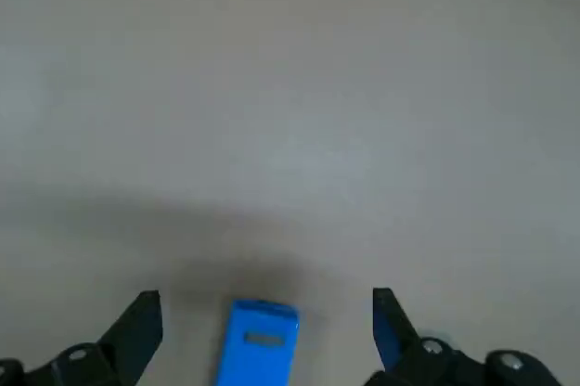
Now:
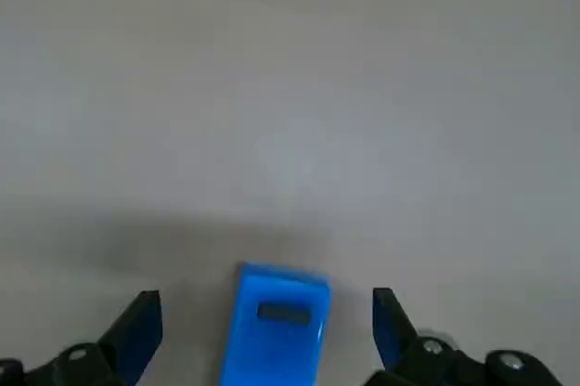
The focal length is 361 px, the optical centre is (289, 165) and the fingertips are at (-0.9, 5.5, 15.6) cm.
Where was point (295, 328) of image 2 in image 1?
[272, 349]
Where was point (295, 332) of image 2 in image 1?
[272, 353]
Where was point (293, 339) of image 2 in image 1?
[270, 357]
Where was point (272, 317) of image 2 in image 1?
[255, 341]
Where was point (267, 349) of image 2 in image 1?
[251, 365]
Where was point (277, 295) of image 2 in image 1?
[258, 326]
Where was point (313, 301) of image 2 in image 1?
[286, 330]
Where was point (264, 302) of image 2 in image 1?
[249, 330]
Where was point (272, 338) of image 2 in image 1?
[255, 357]
